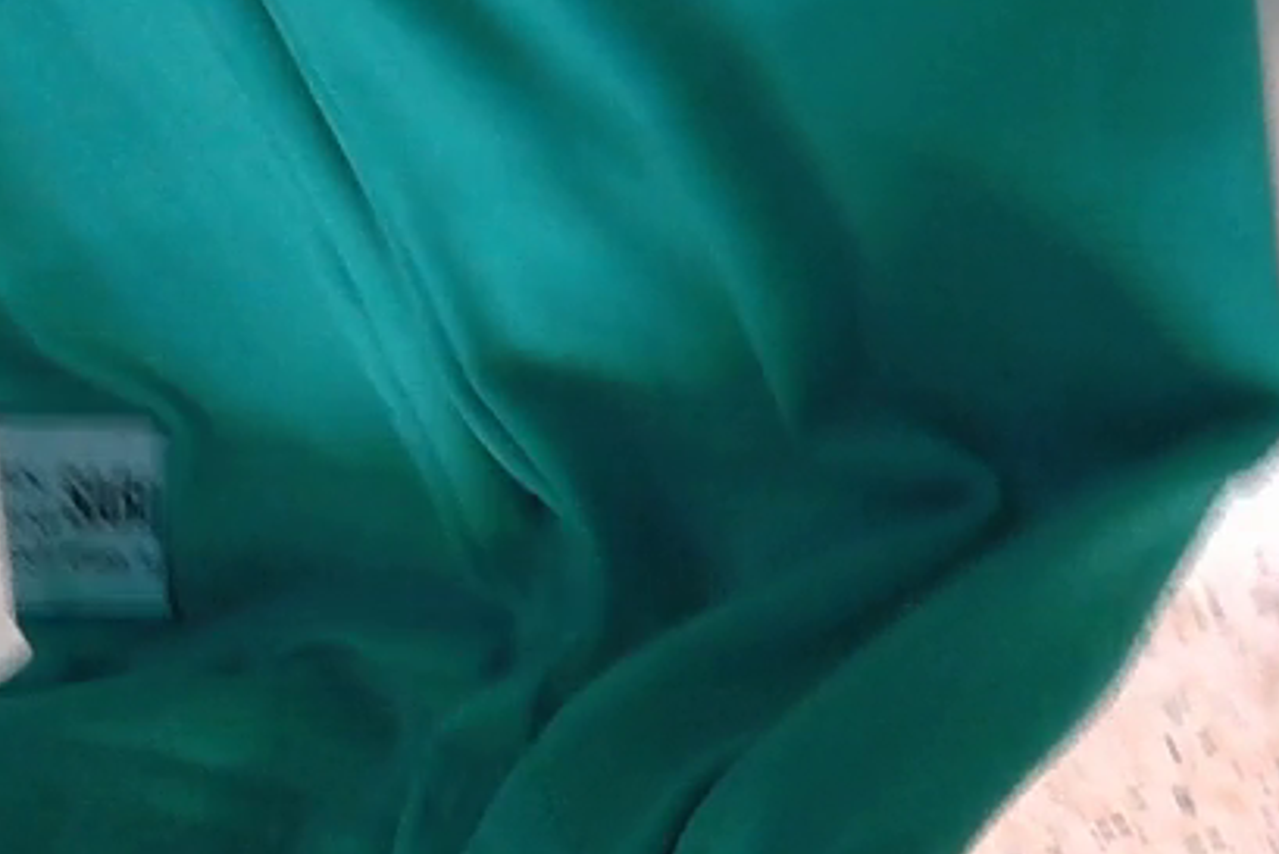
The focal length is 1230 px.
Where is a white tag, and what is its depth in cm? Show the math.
Position in the image: (79, 477)
Endpoints: (82, 420), (82, 614)
Apparent size = 614 - 420 = 194 px
Real size ≈ 3.4 cm
Distance = focal length · real size / apparent size = 1230 · 3.4 / 194 = 21.6 cm
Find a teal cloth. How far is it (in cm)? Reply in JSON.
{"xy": [661, 236], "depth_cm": 15.3}
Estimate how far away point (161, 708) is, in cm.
18.3
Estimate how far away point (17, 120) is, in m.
0.181
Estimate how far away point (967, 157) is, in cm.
13.5
